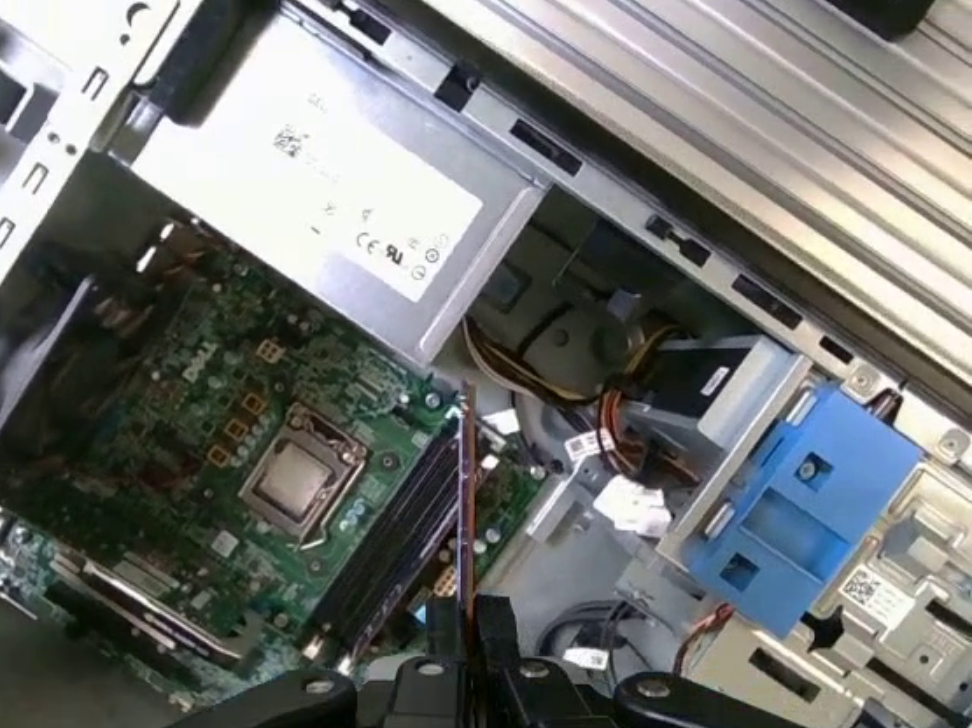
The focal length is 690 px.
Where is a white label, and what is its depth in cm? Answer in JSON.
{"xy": [880, 597], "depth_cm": 24.8}
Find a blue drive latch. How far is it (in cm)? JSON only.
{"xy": [822, 478], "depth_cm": 23.9}
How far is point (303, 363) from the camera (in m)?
0.394
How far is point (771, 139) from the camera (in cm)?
39.0
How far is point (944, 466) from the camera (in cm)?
24.2
